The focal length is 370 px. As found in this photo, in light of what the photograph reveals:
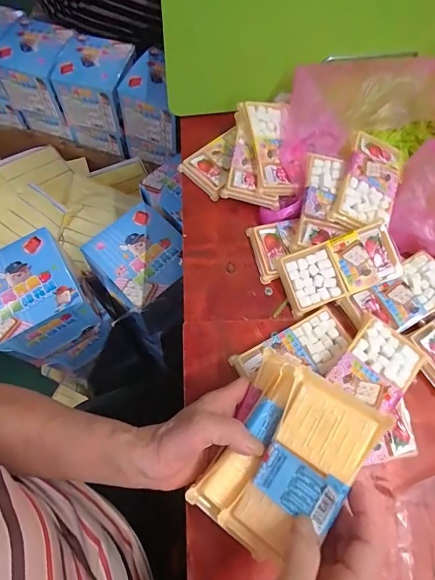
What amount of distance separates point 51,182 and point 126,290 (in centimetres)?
62.1

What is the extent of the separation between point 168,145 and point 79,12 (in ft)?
1.75

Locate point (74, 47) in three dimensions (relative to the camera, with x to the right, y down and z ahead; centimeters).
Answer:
(-34.4, -58.5, 88.8)

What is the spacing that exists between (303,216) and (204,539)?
1.203 feet

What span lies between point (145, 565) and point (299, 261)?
0.37 metres

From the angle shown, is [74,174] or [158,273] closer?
[158,273]

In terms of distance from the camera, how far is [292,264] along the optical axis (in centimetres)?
44.2

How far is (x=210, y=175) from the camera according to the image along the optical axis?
1.685 feet

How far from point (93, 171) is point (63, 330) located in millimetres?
601

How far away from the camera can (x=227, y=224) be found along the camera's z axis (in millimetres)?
499

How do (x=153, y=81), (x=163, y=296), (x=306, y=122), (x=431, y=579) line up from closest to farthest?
(x=431, y=579)
(x=306, y=122)
(x=163, y=296)
(x=153, y=81)

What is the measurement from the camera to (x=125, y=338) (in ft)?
3.07

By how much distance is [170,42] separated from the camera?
0.60 metres

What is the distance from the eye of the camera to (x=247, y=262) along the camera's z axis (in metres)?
0.47

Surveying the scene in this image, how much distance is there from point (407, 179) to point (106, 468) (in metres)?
0.47

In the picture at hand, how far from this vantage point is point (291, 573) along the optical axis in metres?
0.23

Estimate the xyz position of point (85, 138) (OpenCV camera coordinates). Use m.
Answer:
(-0.362, -0.416, 1.013)

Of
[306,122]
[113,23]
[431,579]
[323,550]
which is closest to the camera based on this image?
[323,550]

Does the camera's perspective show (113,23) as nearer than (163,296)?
No

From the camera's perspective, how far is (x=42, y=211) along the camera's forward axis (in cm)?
97.2

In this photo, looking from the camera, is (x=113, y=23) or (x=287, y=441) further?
(x=113, y=23)

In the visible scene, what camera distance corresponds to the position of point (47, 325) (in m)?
0.58

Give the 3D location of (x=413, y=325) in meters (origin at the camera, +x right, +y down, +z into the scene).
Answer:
(0.226, 0.041, 0.425)
